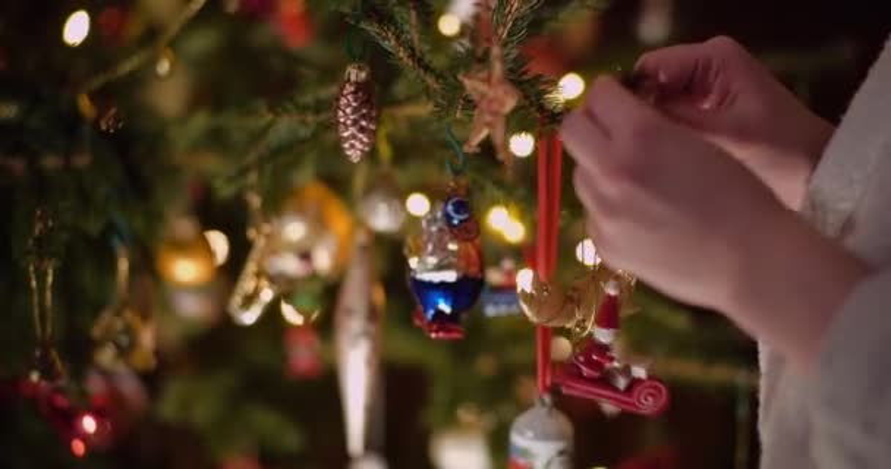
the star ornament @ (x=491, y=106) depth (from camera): 77.8 cm
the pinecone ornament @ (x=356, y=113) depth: 86.5 cm
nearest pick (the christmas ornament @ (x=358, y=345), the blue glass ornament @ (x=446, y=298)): the blue glass ornament
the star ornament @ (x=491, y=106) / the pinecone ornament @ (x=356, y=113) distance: 11.8 cm
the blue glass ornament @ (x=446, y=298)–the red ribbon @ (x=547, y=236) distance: 8.3 cm
